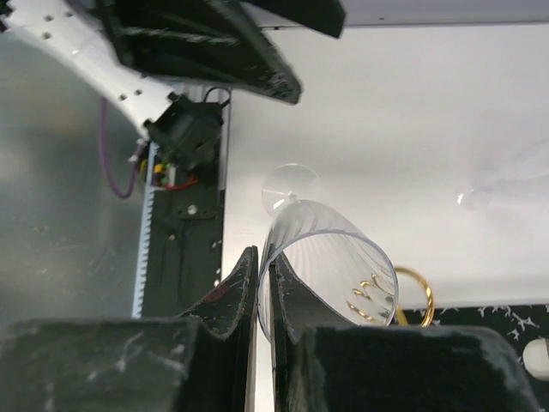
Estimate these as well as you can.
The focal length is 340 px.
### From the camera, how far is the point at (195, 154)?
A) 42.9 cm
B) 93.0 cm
A

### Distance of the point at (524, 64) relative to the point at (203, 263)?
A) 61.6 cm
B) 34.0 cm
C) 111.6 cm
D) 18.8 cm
A

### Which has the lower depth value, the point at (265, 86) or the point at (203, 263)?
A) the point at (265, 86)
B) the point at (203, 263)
A

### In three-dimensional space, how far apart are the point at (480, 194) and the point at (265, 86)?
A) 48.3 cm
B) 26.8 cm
A

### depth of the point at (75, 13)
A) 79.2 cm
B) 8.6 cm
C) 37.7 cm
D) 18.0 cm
C

